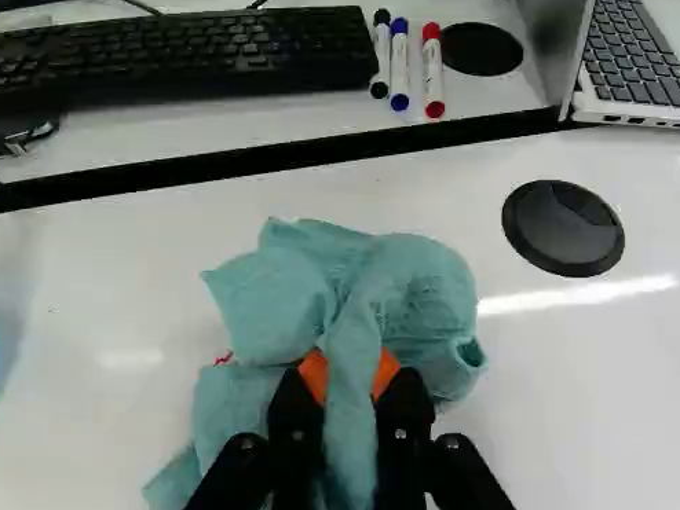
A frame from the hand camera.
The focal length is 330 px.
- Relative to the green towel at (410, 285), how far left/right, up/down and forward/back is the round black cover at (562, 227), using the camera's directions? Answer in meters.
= 0.134 to the right, 0.050 up, 0.101 forward
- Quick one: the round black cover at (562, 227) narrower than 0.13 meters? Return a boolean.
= true
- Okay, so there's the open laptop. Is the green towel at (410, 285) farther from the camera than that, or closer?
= closer
